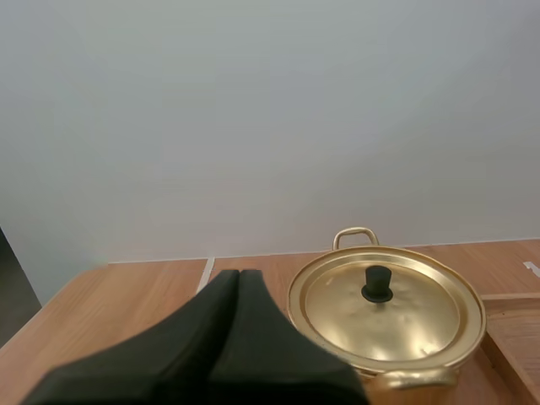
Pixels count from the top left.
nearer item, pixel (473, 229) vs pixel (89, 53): pixel (89, 53)
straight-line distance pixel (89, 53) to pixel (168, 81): 10 centimeters
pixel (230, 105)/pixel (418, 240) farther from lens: pixel (418, 240)
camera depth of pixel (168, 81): 42 centimeters
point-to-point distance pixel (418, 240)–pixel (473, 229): 8 centimeters
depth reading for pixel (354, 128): 44 centimeters
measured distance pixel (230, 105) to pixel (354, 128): 17 centimeters
